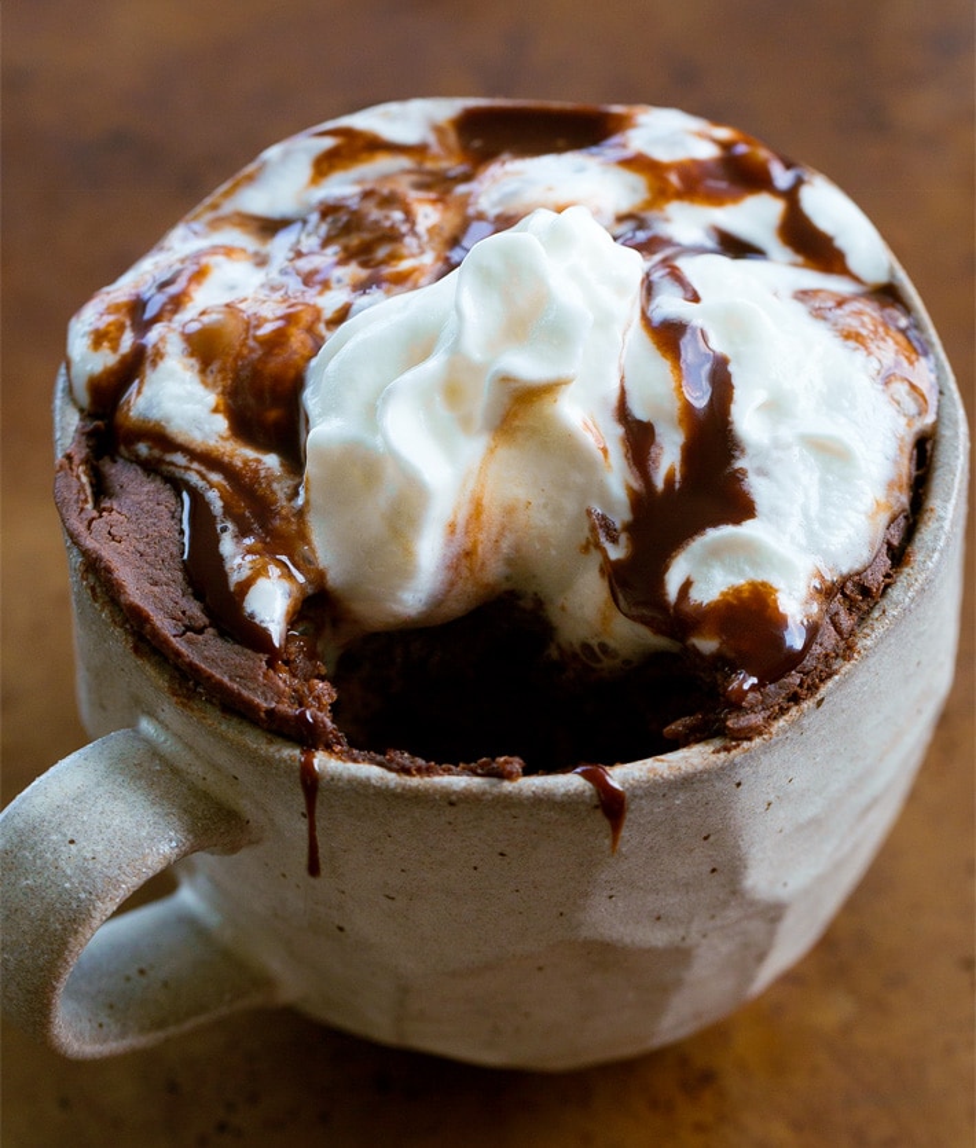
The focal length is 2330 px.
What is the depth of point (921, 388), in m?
0.233
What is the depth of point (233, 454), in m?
0.224
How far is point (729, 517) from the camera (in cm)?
21.7
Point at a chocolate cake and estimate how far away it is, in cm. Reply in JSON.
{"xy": [502, 631], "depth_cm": 23.4}
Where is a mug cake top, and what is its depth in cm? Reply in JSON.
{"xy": [523, 388], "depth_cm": 21.7}
